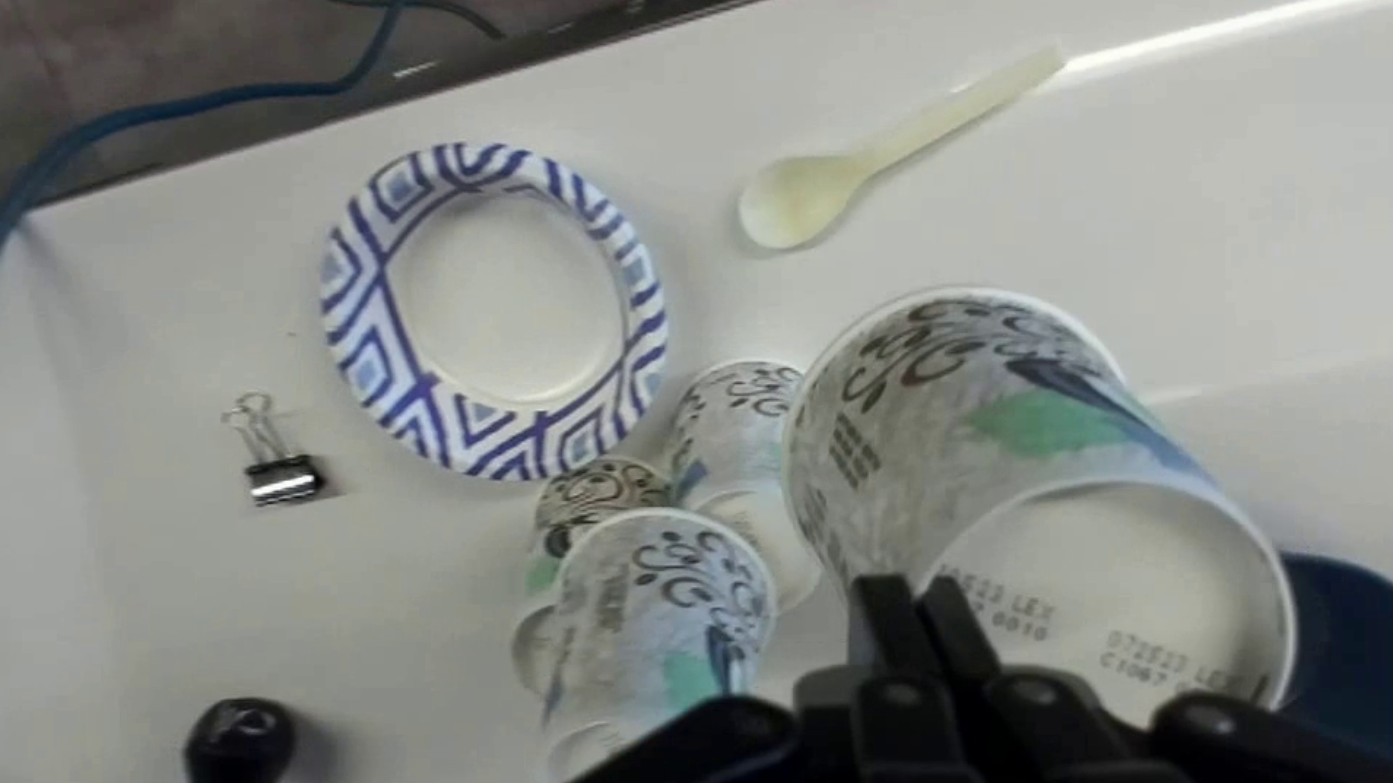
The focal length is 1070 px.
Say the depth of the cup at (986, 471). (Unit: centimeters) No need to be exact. 17 centimeters, roughly.
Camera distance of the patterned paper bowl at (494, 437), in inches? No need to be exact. 20 inches from the camera.
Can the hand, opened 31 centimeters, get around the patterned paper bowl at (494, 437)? yes
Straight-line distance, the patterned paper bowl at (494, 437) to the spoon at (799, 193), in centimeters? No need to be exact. Looks like 18 centimeters.
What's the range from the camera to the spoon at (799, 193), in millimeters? That's 461 millimeters.
